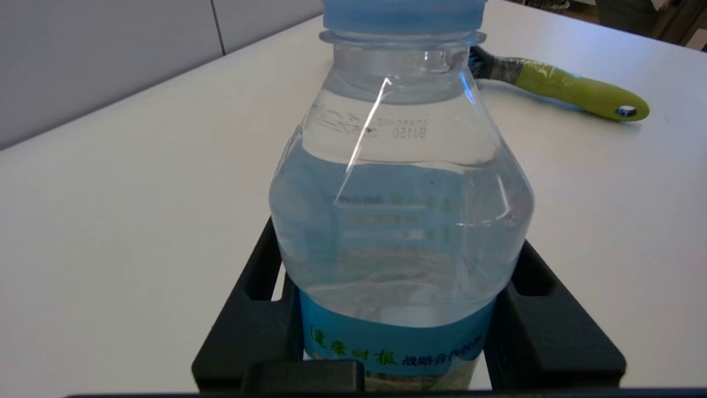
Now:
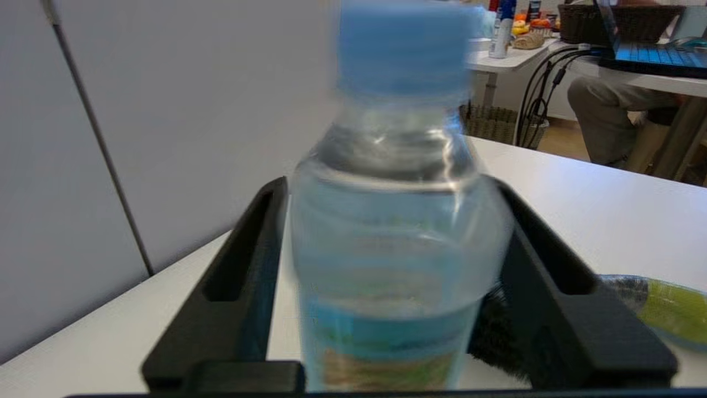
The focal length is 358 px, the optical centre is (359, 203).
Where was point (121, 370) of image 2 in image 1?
[219, 91]
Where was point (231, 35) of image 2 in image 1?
out of view
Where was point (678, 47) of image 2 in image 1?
out of view
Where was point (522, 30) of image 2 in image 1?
out of view
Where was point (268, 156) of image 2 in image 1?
out of view
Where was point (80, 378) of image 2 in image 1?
[199, 93]
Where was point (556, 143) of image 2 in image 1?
hidden
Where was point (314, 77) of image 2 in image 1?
out of view
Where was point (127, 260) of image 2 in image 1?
[210, 40]
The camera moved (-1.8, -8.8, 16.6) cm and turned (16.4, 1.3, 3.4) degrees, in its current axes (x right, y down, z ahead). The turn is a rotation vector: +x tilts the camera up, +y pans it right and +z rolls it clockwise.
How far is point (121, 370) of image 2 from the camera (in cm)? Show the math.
Same point in image 1: (219, 91)
Lens distortion: small
Without the rotation = (219, 91) rotated by (-16.4, -1.3, -3.4) degrees = (213, 205)
Parallax in y = 205 − 370 = -165 px
Pixels from centre = 205 − 203 = 2 px
Depth = (focal length × move down − pixels from centre × move ahead) / parallax = (358 × (-8.8) − 2 × 16.6) / (-165) = (-3150.4 − 33.2) / (-165) = -3183.6 / (-165) = 19.3 cm
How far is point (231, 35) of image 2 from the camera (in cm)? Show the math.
Same point in image 1: out of view, so can't triangulate
Depth ≈ 24.5 cm
